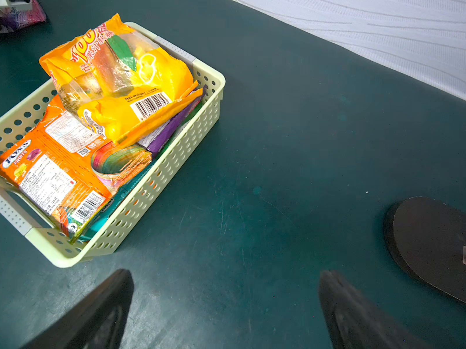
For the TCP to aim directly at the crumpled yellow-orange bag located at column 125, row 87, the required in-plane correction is 12.8 cm left and 6.4 cm up.
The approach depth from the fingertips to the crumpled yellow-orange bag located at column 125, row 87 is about 20.7 cm.
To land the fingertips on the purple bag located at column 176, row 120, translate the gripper 7.0 cm left, 2.1 cm up and 22.4 cm forward.
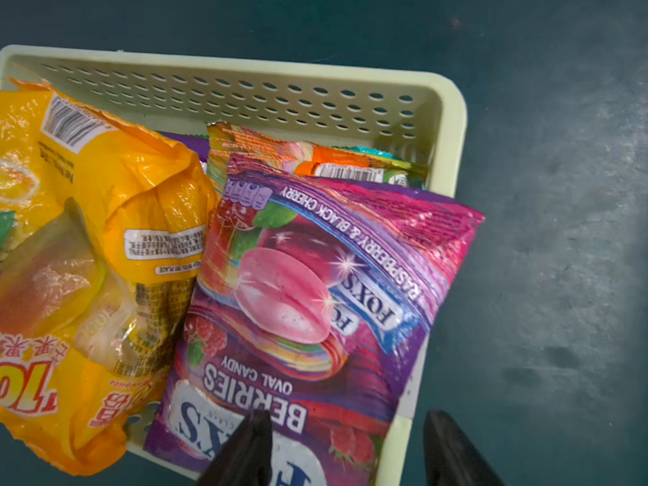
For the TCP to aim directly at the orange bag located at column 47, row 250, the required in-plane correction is 14.2 cm left and 2.0 cm up.
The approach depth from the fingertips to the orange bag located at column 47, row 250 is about 7.1 cm.
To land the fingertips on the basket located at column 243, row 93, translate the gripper 5.8 cm left, 8.1 cm up and 13.2 cm forward.
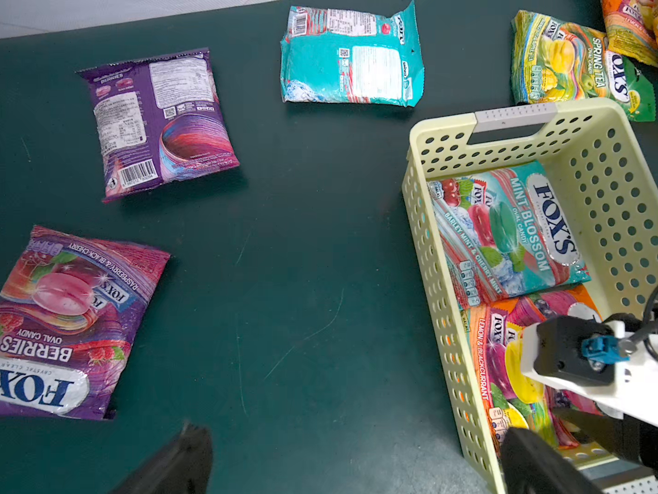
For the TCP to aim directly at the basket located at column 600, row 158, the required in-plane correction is 24.7 cm right and 4.0 cm up.
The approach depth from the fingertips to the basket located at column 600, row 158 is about 26.5 cm.
